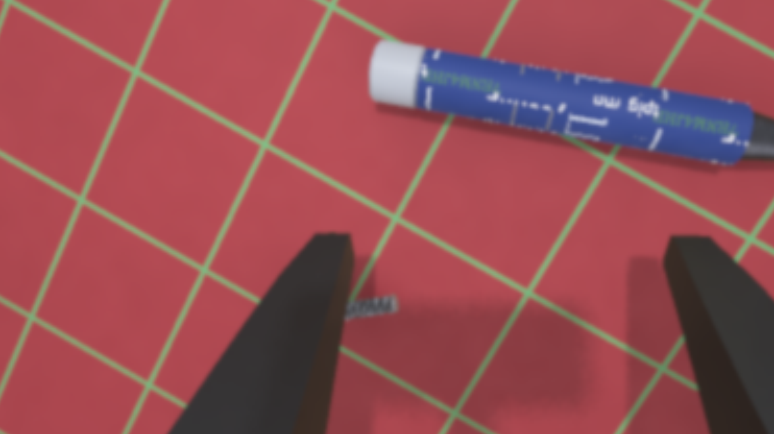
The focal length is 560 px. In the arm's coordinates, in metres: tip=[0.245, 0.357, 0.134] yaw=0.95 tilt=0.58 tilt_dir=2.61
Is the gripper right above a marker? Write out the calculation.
Marker: pixel (593, 107)
Spot straight below the gripper: (506, 216)
Error right in the picture ≈ 0.024 m
Error up in the picture ≈ 0.034 m
Picture right, in the arm's axes = (cos(yaw), sin(yaw)) = (cos(0.95), sin(0.95)) = (0.582, 0.813)
Picture up, in the arm's axes = (-sin(yaw), cos(yaw)) = (-0.813, 0.582)
Move = error right · picture right + error up · picture up = 0.024 · (0.582, 0.813) + 0.034 · (-0.813, 0.582) = (-0.014, 0.039) m
New position = tip + move = (0.245, 0.357) + (-0.014, 0.039) = (0.231, 0.396) m
Length of the move = √((-0.014)² + 0.039²) = 0.041 m
Lined up (within 0.02 m)? 0.041 ≥ 0.02, so no
